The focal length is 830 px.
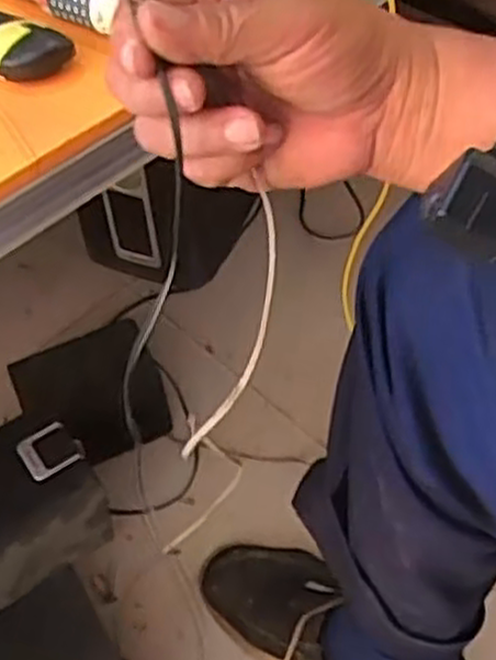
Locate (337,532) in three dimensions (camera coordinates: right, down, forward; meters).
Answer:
(0.065, 0.148, 0.622)

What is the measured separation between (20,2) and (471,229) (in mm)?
301

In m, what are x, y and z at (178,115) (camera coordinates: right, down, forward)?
(-0.026, -0.081, 0.310)

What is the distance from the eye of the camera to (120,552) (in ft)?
2.709

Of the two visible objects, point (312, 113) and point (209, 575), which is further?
point (209, 575)

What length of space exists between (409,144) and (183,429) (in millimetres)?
604

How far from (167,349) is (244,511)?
215mm

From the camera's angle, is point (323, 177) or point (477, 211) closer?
point (477, 211)

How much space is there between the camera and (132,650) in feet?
2.521

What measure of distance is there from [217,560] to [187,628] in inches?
2.62

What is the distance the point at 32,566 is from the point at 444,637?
1.031ft

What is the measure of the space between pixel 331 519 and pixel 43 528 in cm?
21.7

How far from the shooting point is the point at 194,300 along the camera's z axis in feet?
3.162

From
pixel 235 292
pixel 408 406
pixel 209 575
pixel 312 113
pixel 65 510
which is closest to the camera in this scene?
pixel 312 113

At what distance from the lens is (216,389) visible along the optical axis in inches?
36.71

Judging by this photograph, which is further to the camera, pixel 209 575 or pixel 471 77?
pixel 209 575

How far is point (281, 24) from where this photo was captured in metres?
0.296

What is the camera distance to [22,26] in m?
0.416

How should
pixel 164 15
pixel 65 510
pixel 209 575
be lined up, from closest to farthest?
pixel 164 15, pixel 65 510, pixel 209 575

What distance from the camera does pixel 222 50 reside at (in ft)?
0.975

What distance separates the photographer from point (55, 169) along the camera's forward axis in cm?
39.3

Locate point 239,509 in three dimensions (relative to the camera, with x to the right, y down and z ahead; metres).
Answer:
(-0.009, 0.184, 0.866)

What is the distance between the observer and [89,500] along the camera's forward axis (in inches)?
25.33
